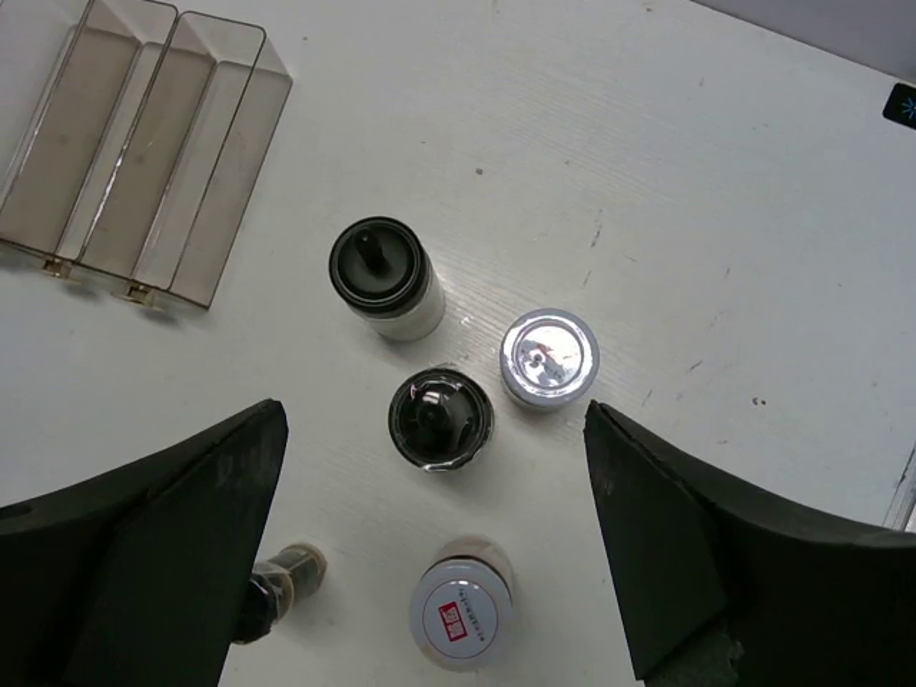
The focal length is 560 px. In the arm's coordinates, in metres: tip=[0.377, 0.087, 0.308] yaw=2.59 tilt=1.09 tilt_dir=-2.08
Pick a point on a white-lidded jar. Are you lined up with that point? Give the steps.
White-lidded jar: pixel (461, 613)
Spot straight below the gripper: (473, 442)
Offset right in the image ≈ -0.009 m
Offset up in the image ≈ -0.098 m
Image right, in the arm's axes = (cos(yaw), sin(yaw)) = (cos(2.59), sin(2.59)) = (-0.852, 0.524)
Image up, in the arm's axes = (-sin(yaw), cos(yaw)) = (-0.524, -0.852)
Move = offset right × image right + offset up × image up = -0.009 × (-0.852, 0.524) + (-0.098) × (-0.524, -0.852) = (0.059, 0.079) m
Goal = tip + move = (0.377, 0.087) + (0.059, 0.079) = (0.436, 0.166) m
Length of the move = √(0.059² + 0.079²) = 0.099 m
Lined up (within 0.02 m)? 0.099 ≥ 0.02, so no
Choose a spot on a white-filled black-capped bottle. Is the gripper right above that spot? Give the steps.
White-filled black-capped bottle: pixel (379, 275)
Spot straight below the gripper: (473, 442)
Offset right in the image ≈ -0.058 m
Offset up in the image ≈ 0.102 m
Image right, in the arm's axes = (cos(yaw), sin(yaw)) = (cos(2.59), sin(2.59)) = (-0.852, 0.524)
Image up, in the arm's axes = (-sin(yaw), cos(yaw)) = (-0.524, -0.852)
Move = offset right × image right + offset up × image up = -0.058 × (-0.852, 0.524) + 0.102 × (-0.524, -0.852) = (-0.004, -0.117) m
Goal = tip + move = (0.377, 0.087) + (-0.004, -0.117) = (0.373, -0.030) m
Length of the move = √((-0.004)² + (-0.117)²) = 0.117 m
Lined up (within 0.02 m)? 0.117 ≥ 0.02, so no
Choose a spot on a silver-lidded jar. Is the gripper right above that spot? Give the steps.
Silver-lidded jar: pixel (550, 357)
Spot straight below the gripper: (473, 442)
Offset right in the image ≈ 0.046 m
Offset up in the image ≈ 0.053 m
Image right, in the arm's axes = (cos(yaw), sin(yaw)) = (cos(2.59), sin(2.59)) = (-0.852, 0.524)
Image up, in the arm's axes = (-sin(yaw), cos(yaw)) = (-0.524, -0.852)
Move = offset right × image right + offset up × image up = 0.046 × (-0.852, 0.524) + 0.053 × (-0.524, -0.852) = (-0.067, -0.021) m
Goal = tip + move = (0.377, 0.087) + (-0.067, -0.021) = (0.310, 0.066) m
Length of the move = √((-0.067)² + (-0.021)²) = 0.070 m
Lined up (within 0.02 m)? 0.070 ≥ 0.02, so no
